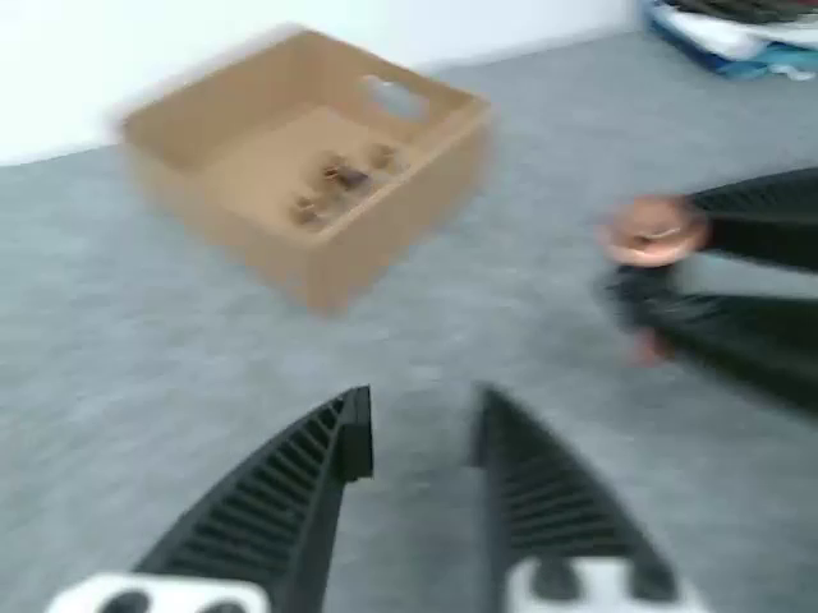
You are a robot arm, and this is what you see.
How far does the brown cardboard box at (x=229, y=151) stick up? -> roughly 2.5 inches
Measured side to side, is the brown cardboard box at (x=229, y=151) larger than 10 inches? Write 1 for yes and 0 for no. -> 0
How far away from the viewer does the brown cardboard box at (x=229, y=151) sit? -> roughly 18.1 inches
